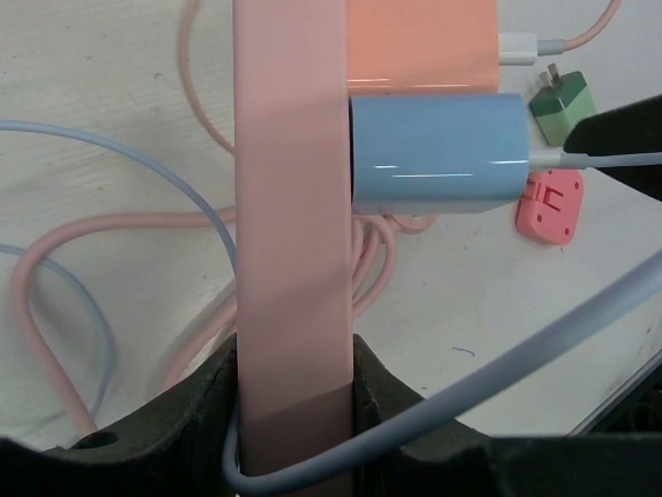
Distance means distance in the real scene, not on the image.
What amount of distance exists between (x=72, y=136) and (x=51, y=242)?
52mm

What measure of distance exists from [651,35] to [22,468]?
1.917 ft

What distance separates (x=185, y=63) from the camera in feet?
0.80

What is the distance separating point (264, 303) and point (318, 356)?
0.02 metres

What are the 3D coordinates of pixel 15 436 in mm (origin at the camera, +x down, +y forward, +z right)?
(89, 210, -149)

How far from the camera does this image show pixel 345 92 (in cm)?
10.7

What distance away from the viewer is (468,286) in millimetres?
348

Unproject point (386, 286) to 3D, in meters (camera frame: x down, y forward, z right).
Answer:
(0.026, 0.311, 0.038)

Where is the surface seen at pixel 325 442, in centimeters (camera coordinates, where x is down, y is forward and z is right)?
(4.4, 10.3, -0.1)

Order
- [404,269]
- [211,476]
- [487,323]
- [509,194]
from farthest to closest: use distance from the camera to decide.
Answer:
[487,323], [404,269], [509,194], [211,476]

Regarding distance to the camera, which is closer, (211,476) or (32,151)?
(211,476)

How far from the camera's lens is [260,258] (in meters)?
0.10

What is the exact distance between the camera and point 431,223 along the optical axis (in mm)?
309

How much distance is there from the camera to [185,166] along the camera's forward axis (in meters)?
0.25

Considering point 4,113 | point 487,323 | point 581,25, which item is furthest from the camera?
point 581,25

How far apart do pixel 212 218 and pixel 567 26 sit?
0.35m

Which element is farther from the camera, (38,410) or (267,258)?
(38,410)

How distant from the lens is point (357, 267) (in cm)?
28.5

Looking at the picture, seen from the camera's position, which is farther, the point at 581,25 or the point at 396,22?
the point at 581,25

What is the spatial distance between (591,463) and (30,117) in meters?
0.25

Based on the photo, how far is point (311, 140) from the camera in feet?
0.34

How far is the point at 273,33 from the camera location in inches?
4.09

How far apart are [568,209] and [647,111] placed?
23.1 cm
